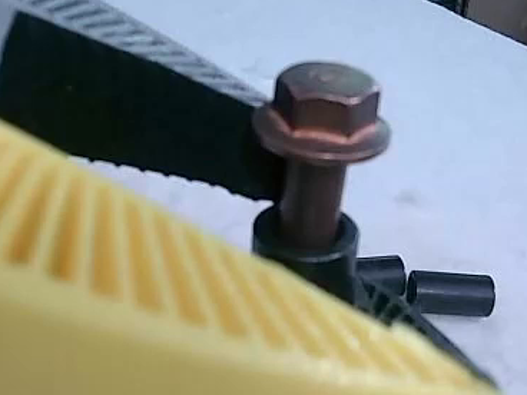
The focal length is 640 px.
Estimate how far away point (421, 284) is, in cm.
27.0
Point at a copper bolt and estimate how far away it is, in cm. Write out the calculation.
Pixel: (321, 123)
Endpoints: (288, 162), (388, 137)
Size in the image = √((388 − 288)² + (162 − 137)²) = 103 px
True size ≈ 1.6 cm
Distance from the camera = focal length × true size ÷ size in the image = 640 × 1.6 ÷ 103 = 9.9 cm
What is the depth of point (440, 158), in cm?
38.0
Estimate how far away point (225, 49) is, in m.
0.457
